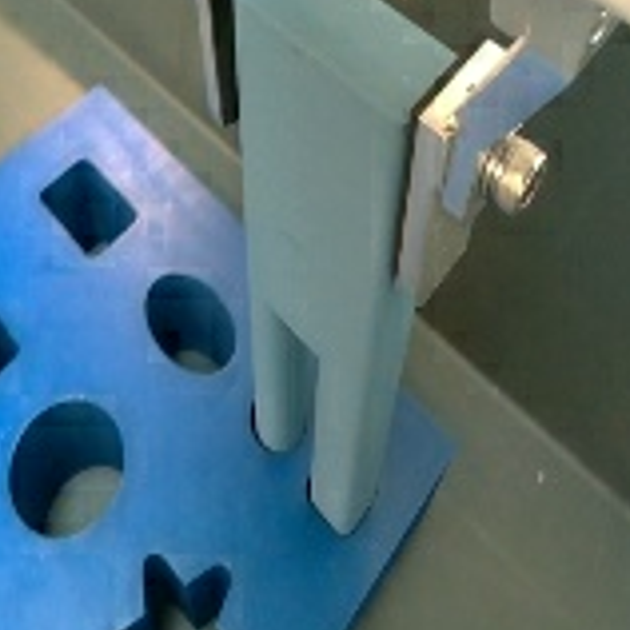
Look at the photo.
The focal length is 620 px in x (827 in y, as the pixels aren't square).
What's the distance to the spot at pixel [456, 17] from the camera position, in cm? 26.4
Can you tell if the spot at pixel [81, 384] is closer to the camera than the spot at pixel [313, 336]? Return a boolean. False
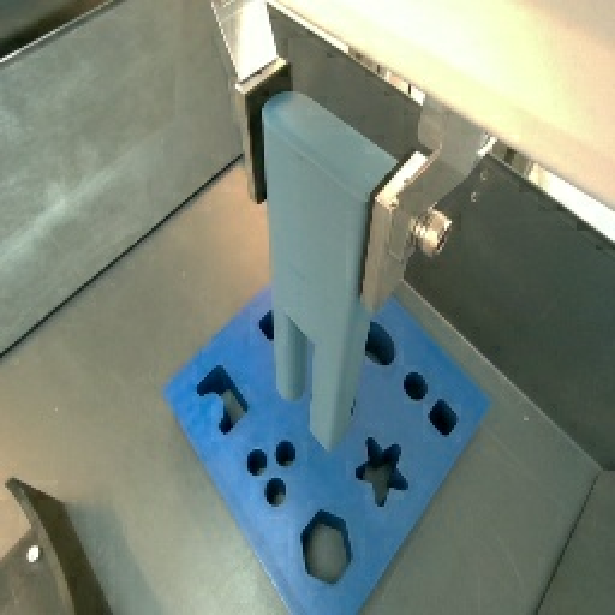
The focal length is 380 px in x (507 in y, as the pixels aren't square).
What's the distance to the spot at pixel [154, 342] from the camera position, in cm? 44.5
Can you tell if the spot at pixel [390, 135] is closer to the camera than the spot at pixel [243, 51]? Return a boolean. False
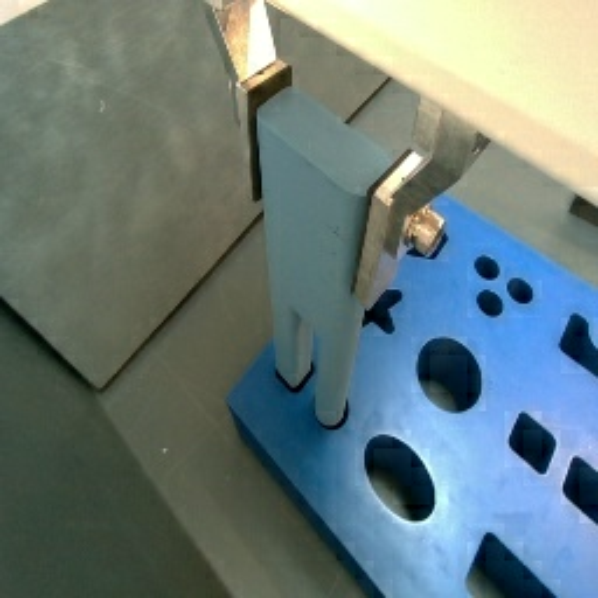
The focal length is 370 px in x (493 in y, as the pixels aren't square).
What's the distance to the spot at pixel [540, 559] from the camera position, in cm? 19.5
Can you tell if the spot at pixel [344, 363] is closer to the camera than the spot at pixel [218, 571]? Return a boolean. True
